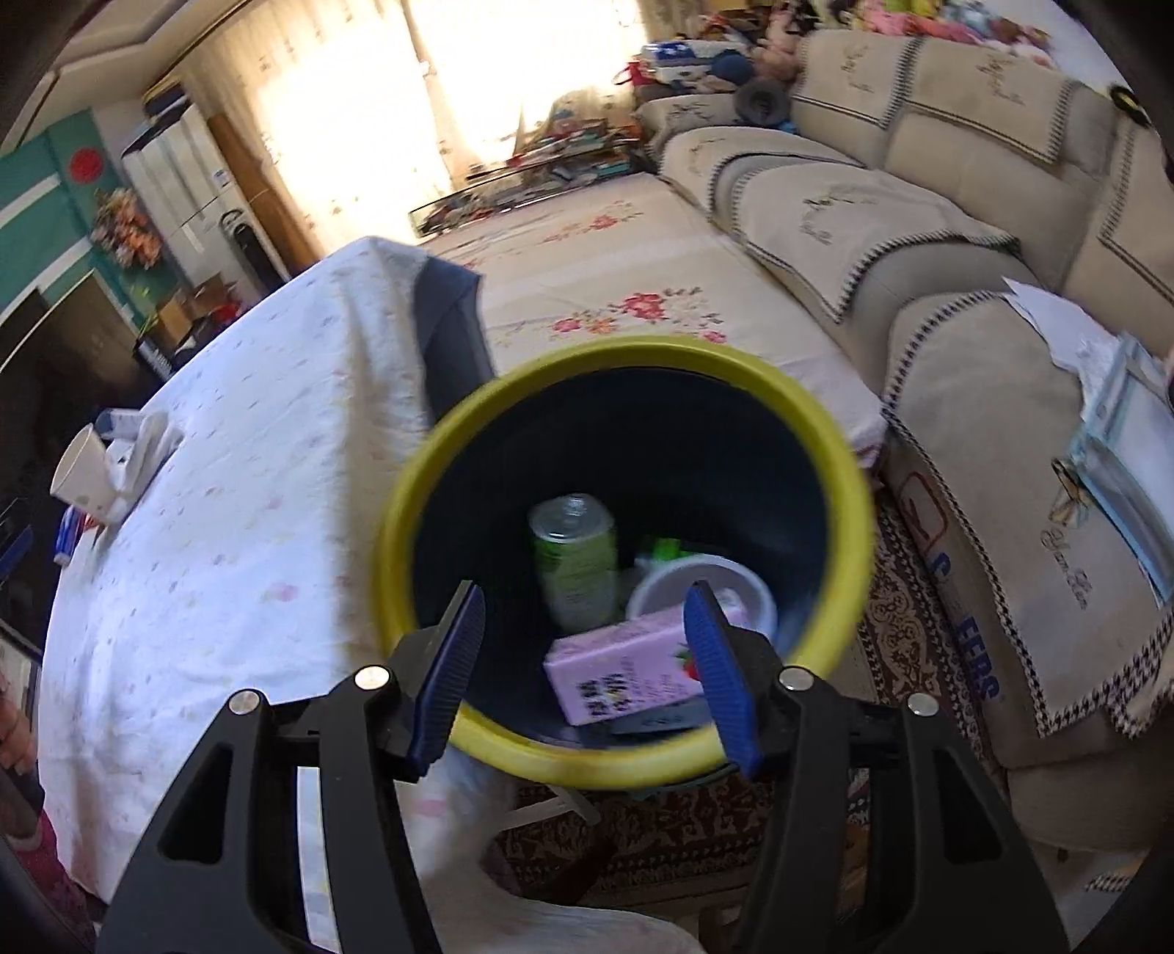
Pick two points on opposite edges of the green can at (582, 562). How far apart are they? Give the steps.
Real size ≈ 5.7 cm
Endpoints: (536, 569), (617, 557)
Size in pixels = √((617 - 536)² + (569 - 557)²) = 82 px
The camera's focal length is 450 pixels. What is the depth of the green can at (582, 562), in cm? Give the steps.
Distance from the camera = focal length × real size / size in pixels = 450 × 5.7 / 82 = 31.3 cm
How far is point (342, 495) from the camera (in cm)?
18.6
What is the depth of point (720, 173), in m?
1.108
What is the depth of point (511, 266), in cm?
151.1
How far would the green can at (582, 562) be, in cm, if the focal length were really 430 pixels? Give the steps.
Distance from the camera = focal length × real size / size in pixels = 430 × 5.7 / 82 = 29.9 cm
